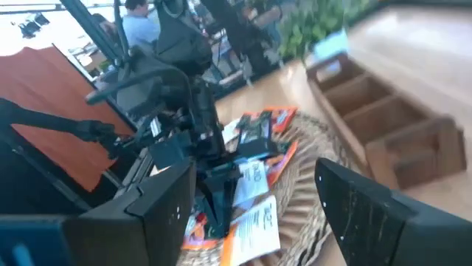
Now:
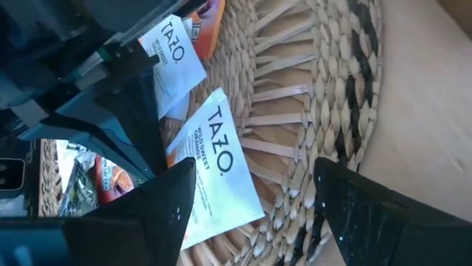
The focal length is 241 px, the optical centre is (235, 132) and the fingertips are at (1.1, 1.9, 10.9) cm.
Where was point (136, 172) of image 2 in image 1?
[214, 225]
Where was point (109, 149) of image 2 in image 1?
[209, 207]
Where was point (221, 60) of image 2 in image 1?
[276, 188]
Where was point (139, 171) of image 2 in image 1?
[216, 225]
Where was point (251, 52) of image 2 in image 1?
[292, 189]
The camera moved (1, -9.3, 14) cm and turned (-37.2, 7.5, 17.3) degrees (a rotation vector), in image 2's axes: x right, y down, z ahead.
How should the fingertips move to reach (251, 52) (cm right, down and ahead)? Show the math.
Match in image 1: (292, 189)
Lens distortion: small
Corrected for the turn = (292, 189) rotated by (37.2, -7.5, -17.3) degrees = (252, 11)
Shift in y = 11 - 52 = -41 px
Pixels from centre = 11 - 132 = -121 px
Depth = (focal length * move down - pixels from centre * move ahead) / shift = (241 * (-9.3) - (-121) * 14) / (-41) = (-2241.3 - (-1694)) / (-41) = -547.3 / (-41) = 13.3 cm
Right of the camera = (x - centre x) * depth / focal length = (251 - 235) * 13.3 / 241 = 0.9 cm
Down from the camera = (y - centre y) * depth / focal length = (52 - 132) * 13.3 / 241 = -4.4 cm
From the fingertips = (right, down, depth) - fingertips = (0.9, -4.4, 13.3) - (1.1, 1.9, 10.9) = (-0.2, -6.3, 2.4) cm
Is that point where the fingertips would close? no
